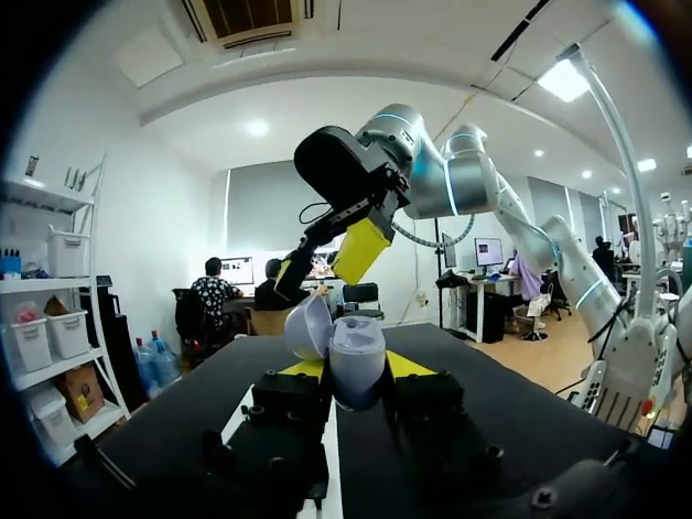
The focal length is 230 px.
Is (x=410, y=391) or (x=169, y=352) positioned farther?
(x=169, y=352)

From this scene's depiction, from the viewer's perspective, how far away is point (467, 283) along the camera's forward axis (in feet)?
7.00

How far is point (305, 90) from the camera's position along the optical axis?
160.3 cm

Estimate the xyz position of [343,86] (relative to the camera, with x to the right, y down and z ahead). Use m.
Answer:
(-0.043, -1.479, 1.583)

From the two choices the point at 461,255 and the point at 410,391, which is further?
the point at 461,255

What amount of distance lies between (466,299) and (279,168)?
3011 millimetres

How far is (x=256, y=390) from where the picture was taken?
0.07m

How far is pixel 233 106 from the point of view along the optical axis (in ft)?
5.27

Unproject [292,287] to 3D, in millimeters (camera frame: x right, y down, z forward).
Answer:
(-51, 26, 216)

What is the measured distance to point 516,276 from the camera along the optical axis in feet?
6.57

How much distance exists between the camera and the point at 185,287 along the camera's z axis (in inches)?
90.29

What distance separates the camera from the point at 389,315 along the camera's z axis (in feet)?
9.62

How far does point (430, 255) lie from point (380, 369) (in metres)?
3.10

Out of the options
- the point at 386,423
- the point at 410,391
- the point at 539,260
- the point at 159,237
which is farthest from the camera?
the point at 159,237

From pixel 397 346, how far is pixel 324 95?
81.35 inches

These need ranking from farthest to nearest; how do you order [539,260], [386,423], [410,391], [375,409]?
[539,260], [375,409], [386,423], [410,391]

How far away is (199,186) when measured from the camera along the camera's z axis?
2.67 m

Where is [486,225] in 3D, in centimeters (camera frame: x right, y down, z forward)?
(209.2, -52.7, 299.6)

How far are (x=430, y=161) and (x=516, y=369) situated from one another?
1.81 meters

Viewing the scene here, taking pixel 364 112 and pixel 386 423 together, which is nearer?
pixel 386 423

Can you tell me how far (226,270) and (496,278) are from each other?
3142 mm

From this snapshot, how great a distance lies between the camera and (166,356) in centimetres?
129.3

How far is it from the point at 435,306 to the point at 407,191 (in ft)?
10.10
